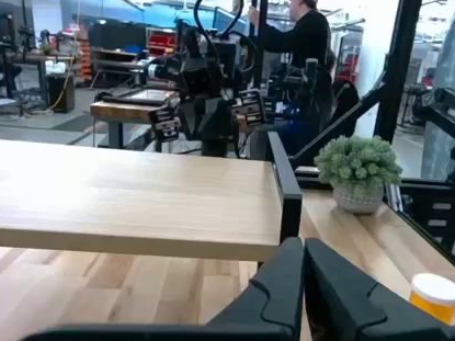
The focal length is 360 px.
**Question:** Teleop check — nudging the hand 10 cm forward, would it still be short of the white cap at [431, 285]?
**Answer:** Yes.

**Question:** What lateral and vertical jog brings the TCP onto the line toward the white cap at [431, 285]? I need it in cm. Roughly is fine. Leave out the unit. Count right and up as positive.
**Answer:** 15, -16

